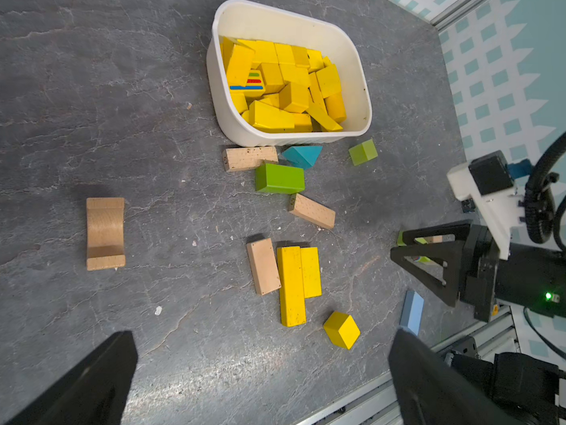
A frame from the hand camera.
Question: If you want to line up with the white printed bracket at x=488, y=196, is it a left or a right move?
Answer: Right, as far as I can tell.

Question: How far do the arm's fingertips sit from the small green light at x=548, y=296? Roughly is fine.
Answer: I'd put it at 12 in.

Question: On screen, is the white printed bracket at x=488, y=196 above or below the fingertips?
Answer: In the image, the white printed bracket at x=488, y=196 is above the fingertips.

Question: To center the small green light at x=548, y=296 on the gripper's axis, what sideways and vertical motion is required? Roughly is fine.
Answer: The in-plane displacement from the gripper axis to the small green light at x=548, y=296 amounts to 10 in to the right and 4 in down.

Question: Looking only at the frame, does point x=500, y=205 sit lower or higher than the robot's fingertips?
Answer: Point x=500, y=205 is higher in the frame.

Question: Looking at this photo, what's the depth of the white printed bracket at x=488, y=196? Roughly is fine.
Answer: The camera is 10 in from the white printed bracket at x=488, y=196.

